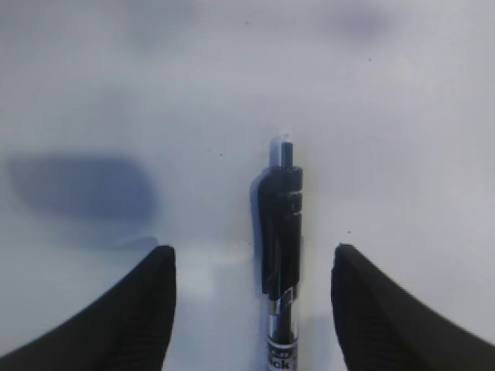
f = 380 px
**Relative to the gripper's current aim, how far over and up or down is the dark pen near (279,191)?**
right: 0.9 cm, up: 2.0 cm

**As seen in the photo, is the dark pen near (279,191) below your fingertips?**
no

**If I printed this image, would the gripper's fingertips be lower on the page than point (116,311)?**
no

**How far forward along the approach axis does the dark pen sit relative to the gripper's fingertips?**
1.9 cm

